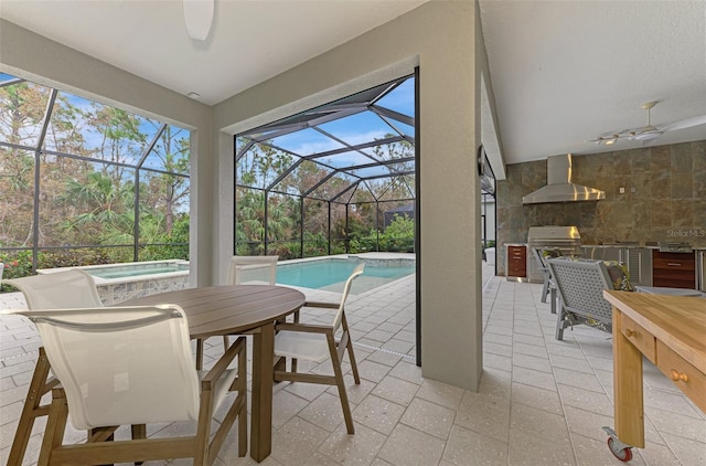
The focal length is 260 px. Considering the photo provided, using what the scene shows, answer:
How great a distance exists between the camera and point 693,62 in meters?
2.55

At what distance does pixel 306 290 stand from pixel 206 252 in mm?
1738

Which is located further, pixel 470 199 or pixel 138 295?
pixel 138 295

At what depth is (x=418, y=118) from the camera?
6.53ft

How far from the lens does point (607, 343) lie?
96.3 inches

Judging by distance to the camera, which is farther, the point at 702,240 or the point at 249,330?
the point at 702,240

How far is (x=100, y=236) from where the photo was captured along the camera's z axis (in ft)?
19.1

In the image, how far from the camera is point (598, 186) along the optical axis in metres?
5.50

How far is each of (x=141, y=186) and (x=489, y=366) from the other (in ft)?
25.5

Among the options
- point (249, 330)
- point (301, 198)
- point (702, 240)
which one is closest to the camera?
point (249, 330)

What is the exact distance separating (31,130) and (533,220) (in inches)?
407

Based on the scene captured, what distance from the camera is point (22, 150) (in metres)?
4.43

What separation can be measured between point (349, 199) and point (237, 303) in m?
9.10

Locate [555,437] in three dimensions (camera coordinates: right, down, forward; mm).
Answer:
(1028, 1039, 1311)

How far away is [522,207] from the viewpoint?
610 cm

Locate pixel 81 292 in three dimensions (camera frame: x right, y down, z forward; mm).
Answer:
(-1607, 349, 1524)

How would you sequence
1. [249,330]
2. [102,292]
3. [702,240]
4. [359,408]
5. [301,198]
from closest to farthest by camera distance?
[249,330], [359,408], [102,292], [702,240], [301,198]

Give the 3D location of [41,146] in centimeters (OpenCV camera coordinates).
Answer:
(-515, -143, 426)

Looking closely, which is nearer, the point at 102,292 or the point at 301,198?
the point at 102,292

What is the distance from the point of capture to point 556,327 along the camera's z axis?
2686 millimetres

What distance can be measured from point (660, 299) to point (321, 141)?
551 centimetres

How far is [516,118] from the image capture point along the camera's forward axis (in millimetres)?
4020

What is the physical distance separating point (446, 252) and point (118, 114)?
26.1 ft
